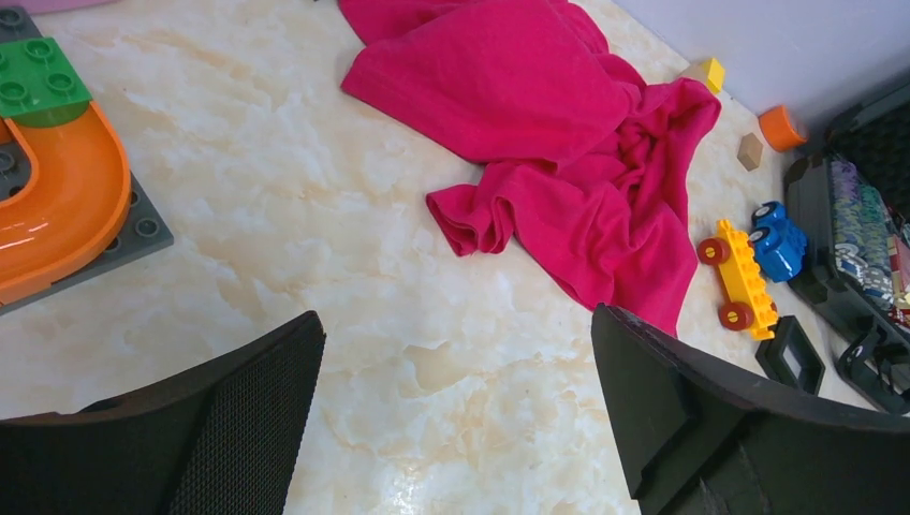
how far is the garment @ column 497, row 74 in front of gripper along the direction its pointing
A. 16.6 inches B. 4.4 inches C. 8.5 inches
C
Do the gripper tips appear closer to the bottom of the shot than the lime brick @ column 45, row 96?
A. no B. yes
B
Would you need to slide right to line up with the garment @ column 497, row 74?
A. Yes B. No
A
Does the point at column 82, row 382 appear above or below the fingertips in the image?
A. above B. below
B
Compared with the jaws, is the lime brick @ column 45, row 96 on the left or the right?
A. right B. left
B
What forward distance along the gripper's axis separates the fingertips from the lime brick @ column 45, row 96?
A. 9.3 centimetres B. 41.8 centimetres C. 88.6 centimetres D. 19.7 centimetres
A
